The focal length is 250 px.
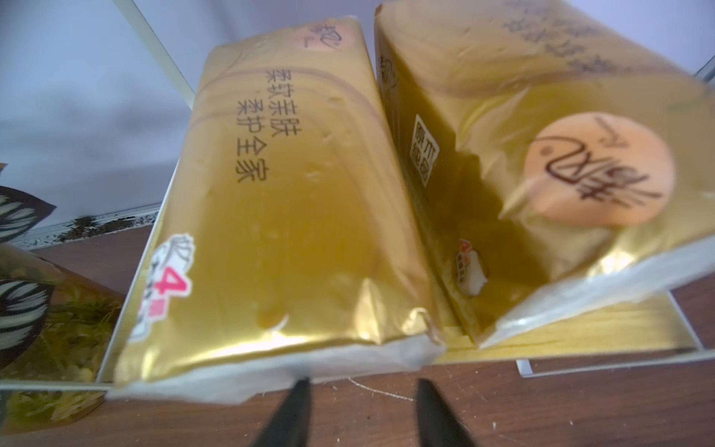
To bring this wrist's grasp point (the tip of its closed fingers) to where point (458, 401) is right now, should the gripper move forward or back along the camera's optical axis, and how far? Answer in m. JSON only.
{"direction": "forward", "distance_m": 0.150}

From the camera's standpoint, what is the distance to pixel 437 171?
0.099 m

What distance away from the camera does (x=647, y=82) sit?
6.9 centimetres

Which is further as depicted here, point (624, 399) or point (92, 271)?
point (92, 271)

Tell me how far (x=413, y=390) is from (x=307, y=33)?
0.281 meters

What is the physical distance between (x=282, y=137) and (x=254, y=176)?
0.019 m

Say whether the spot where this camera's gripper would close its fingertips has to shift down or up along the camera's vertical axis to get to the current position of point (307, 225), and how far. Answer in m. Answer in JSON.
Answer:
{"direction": "up", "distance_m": 0.055}

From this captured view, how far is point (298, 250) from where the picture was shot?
71 mm

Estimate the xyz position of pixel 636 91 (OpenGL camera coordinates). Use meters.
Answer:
(0.075, 0.038, -0.068)

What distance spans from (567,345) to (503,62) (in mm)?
114

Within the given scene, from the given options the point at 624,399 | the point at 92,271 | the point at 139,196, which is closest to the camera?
the point at 624,399

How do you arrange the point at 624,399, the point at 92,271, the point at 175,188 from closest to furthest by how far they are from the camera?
the point at 175,188 < the point at 624,399 < the point at 92,271

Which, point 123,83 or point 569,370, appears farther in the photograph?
point 123,83

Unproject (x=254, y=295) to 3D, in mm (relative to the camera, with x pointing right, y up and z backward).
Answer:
(-26, -13, -64)

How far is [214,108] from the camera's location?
102 mm

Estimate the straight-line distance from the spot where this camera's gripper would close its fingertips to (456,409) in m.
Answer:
0.203

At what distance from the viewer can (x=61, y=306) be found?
0.780 ft

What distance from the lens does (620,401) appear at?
0.236 m

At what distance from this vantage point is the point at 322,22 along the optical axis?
13.1cm

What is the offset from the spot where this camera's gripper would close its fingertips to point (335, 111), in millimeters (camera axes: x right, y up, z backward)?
(-9, 98, -3)

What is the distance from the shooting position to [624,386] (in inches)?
9.48

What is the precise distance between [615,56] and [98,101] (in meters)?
0.435

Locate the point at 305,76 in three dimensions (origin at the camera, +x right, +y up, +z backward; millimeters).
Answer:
(-23, 67, -108)

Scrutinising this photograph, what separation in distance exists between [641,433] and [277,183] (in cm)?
36.4

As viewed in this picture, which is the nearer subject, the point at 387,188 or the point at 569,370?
the point at 387,188

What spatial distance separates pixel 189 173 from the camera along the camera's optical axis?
0.285 feet

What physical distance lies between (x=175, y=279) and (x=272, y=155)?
0.152 ft
